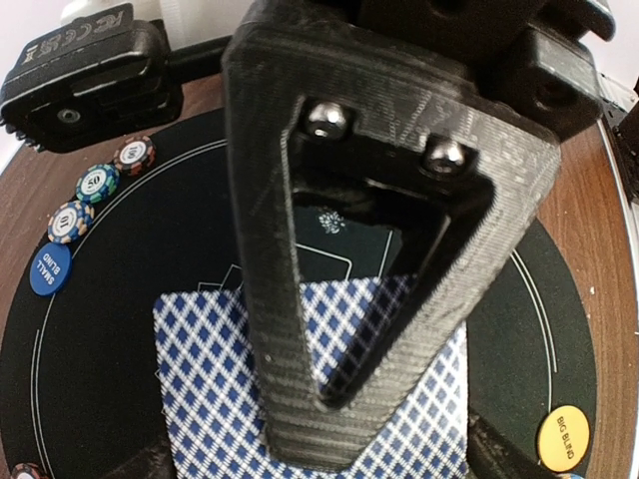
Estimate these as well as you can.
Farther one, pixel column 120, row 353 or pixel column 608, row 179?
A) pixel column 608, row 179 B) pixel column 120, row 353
A)

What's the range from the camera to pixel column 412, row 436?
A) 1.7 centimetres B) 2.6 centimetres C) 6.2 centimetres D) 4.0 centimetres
C)

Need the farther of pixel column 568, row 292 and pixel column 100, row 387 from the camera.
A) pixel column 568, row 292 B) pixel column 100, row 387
A)

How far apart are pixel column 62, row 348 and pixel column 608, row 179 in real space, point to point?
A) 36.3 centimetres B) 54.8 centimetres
B)

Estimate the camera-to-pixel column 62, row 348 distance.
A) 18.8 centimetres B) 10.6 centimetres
A)

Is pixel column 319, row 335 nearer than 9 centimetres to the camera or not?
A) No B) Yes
B)

